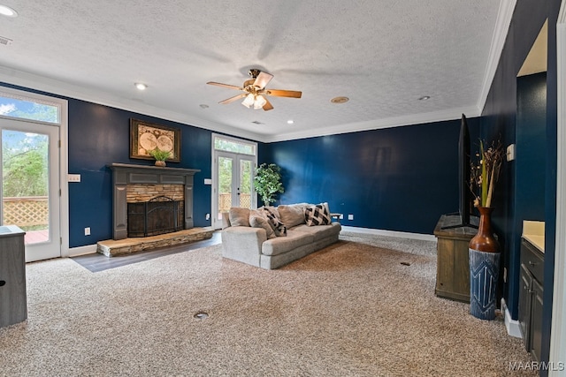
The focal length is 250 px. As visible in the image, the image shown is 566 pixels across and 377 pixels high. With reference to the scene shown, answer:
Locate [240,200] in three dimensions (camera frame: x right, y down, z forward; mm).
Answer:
(-1211, 350, 7191)

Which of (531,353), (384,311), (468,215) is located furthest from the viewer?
(468,215)

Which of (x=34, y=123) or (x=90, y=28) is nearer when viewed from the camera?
(x=90, y=28)

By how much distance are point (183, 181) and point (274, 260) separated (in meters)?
3.15

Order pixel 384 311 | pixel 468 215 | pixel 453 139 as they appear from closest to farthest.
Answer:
pixel 384 311 → pixel 468 215 → pixel 453 139

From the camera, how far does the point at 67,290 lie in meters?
2.76

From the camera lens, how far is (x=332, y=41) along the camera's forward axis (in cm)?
271

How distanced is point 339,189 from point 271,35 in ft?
14.9

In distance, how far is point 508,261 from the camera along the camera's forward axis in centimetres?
215

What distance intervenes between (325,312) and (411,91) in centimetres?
363

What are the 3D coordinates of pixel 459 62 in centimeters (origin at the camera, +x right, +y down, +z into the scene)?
(216, -155, 311)

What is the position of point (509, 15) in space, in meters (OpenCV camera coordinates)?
(1.92, -1.47, 2.16)

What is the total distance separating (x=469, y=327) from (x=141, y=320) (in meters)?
2.74

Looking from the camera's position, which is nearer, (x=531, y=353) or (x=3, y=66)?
(x=531, y=353)

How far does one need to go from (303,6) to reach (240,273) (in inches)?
119

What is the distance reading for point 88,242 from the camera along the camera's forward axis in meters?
4.30

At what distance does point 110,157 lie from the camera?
4559 millimetres

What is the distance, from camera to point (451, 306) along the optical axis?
8.09ft

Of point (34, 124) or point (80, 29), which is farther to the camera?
point (34, 124)

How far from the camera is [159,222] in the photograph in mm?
5168

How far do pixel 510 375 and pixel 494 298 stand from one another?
0.83 meters

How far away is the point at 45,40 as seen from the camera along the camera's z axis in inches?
107

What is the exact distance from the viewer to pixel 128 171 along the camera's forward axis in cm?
466
